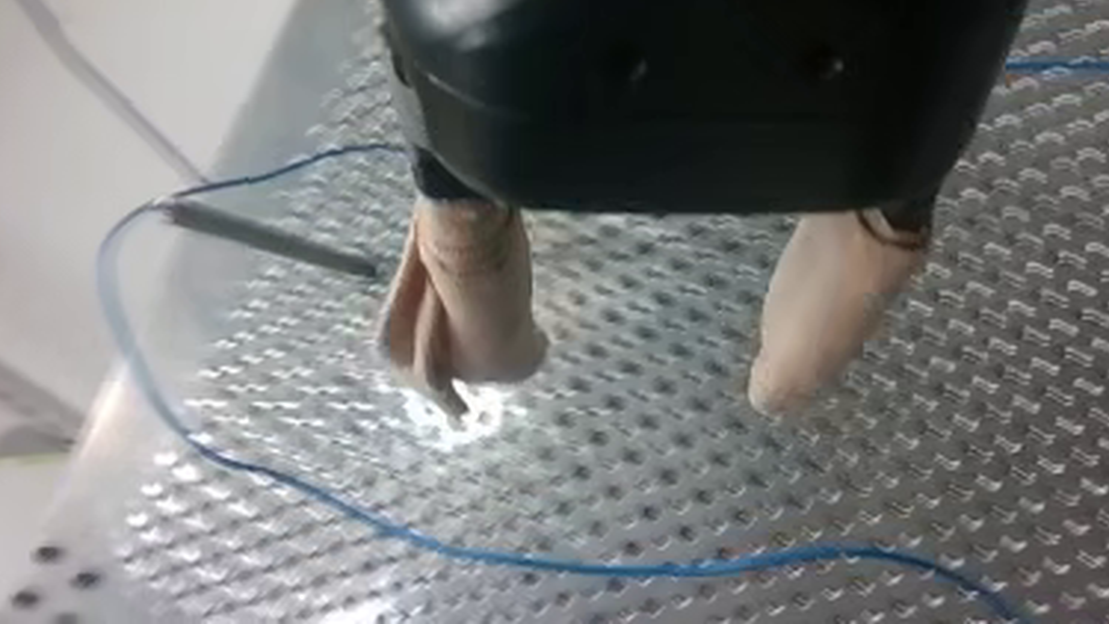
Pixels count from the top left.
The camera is 45.3 centimetres above the table.
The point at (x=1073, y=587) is 0.0 centimetres above the table.
